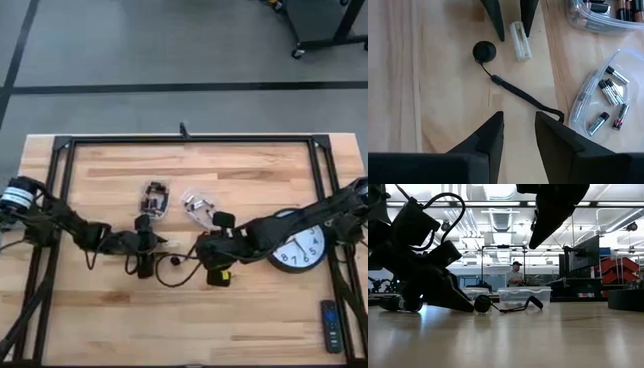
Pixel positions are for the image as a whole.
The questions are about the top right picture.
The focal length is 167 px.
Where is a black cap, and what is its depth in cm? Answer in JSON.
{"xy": [484, 50], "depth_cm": 20.9}
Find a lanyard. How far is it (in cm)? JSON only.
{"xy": [521, 95], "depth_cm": 22.9}
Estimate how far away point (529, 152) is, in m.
0.22
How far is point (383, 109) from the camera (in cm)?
19.9
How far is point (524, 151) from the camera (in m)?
0.22
